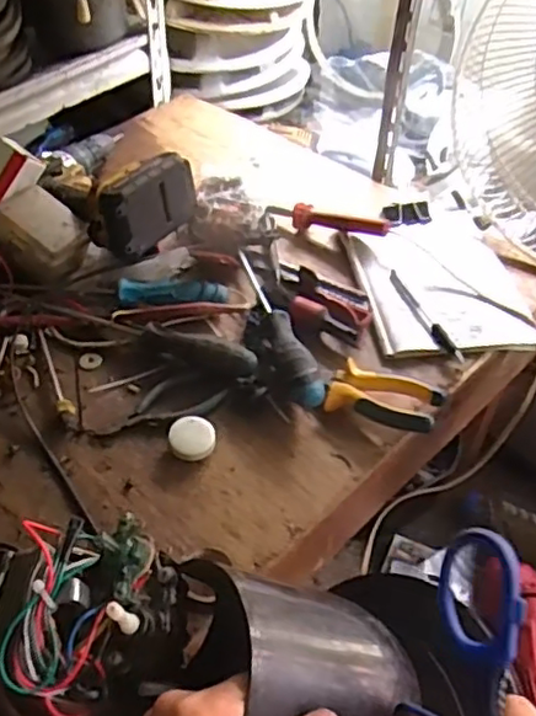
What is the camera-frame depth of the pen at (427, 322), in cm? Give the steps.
Opposite edges: (389, 271), (462, 363)
Physical size across the line of sight ≈ 11.5 cm
Size in the image = sqrt((462 - 389)^2 + (363 - 271)^2) = 117 px
Focal length ≈ 720 px
Distance = focal length * physical size / size in the image = 720 * 11.5 / 117 = 70.8 cm
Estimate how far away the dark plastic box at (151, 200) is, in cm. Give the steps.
Opposite edges: (94, 242), (193, 178)
Physical size across the line of sight ≈ 12.6 cm
Size in the image = sqrt((193 - 94)^2 + (242 - 178)^2) = 118 px
Distance = focal length * physical size / size in the image = 720 * 12.6 / 118 = 76.9 cm
